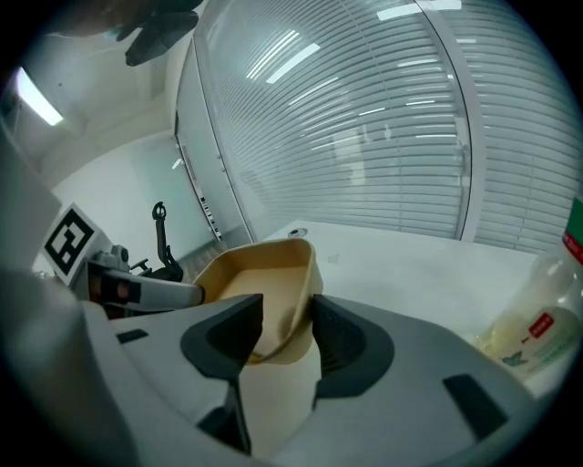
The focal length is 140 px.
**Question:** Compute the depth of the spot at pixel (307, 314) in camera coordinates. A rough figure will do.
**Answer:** Looks like 89 millimetres.

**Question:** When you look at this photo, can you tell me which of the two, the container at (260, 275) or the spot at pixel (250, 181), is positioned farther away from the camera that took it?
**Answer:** The more distant is the spot at pixel (250, 181).

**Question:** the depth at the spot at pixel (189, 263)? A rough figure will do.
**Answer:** The spot at pixel (189, 263) sits about 2170 millimetres away.

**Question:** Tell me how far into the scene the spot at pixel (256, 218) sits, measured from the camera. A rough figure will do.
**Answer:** Roughly 832 millimetres.

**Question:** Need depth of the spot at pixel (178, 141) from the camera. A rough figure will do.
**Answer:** 1767 millimetres from the camera.

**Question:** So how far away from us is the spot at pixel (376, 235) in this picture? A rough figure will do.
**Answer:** 292 millimetres or so.

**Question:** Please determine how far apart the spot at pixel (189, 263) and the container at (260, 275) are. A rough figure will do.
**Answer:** Close to 2812 millimetres.

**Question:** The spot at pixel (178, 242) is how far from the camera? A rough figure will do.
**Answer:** The spot at pixel (178, 242) sits about 2090 millimetres away.

